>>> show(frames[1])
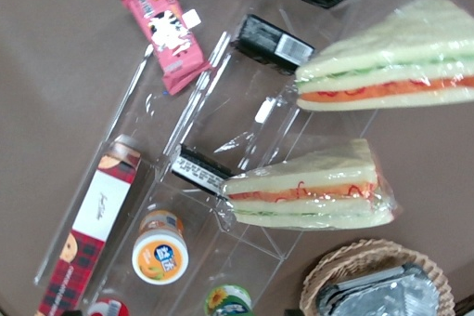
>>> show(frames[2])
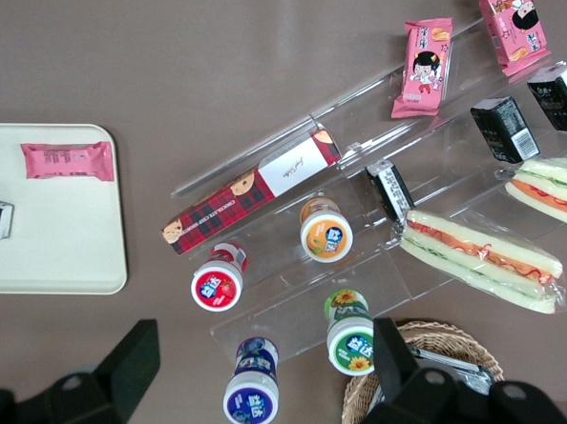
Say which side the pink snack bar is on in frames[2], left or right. Right.
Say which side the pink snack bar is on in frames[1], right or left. Left.
